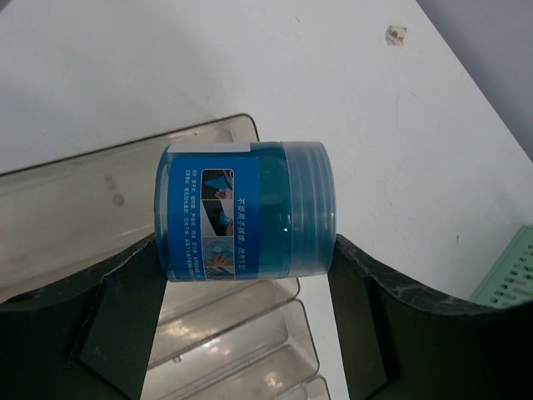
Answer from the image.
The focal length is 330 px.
range to the blue jar seen at (245, 210): 12 cm.
object width the blue jar seen at (245, 210): 7 cm.
